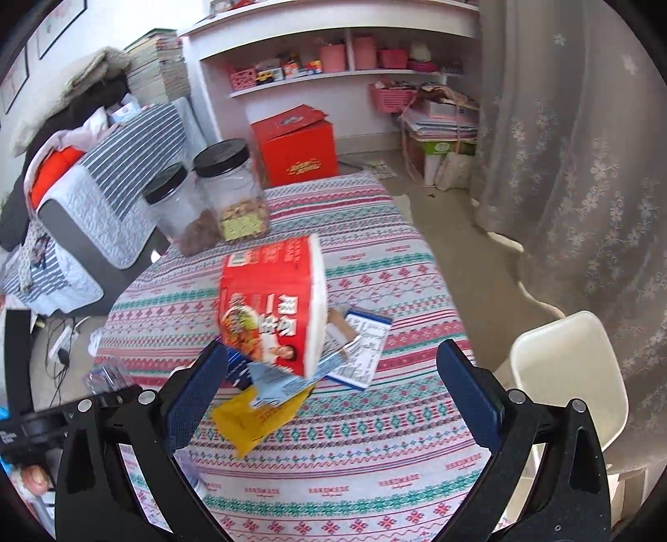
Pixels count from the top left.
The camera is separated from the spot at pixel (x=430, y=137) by 0.798 m.
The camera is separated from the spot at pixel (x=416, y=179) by 1.017 m.
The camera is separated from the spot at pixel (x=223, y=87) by 0.726 m.
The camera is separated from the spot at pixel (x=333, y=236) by 0.444 m.
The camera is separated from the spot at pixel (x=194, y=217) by 0.413 m.
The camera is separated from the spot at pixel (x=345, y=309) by 0.349 m.
